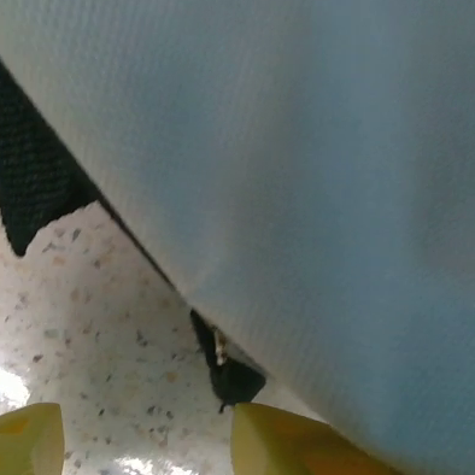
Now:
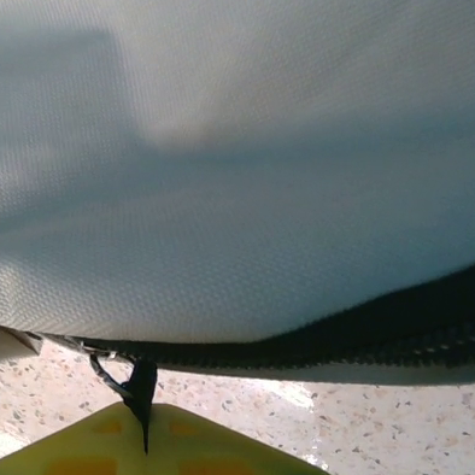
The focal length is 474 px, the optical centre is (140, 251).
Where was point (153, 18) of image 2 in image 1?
out of view
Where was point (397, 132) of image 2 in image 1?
out of view
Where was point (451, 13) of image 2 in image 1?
out of view
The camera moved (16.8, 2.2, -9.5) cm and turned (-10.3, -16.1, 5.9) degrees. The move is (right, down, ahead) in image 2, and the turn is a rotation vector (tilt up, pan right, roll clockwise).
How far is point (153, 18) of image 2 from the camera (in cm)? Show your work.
In image 1: out of view, so can't triangulate
Depth by eye: about 11.2 cm
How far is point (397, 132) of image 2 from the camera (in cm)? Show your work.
In image 1: out of view, so can't triangulate
Depth by eye: about 9.5 cm
